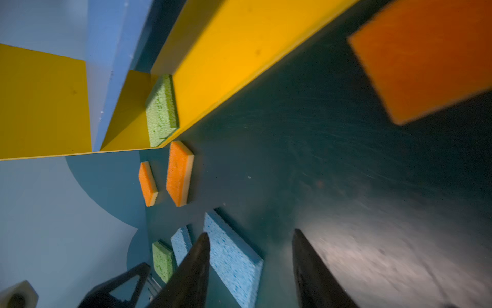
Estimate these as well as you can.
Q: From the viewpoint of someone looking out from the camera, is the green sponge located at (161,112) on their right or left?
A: left
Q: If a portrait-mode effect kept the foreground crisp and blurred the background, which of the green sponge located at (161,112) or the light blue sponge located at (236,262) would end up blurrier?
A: the green sponge
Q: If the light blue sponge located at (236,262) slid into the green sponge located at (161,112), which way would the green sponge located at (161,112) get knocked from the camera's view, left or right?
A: left
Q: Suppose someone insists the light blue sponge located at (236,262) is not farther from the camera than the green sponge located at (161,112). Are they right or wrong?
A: right
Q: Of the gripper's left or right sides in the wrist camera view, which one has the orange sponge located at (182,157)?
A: left
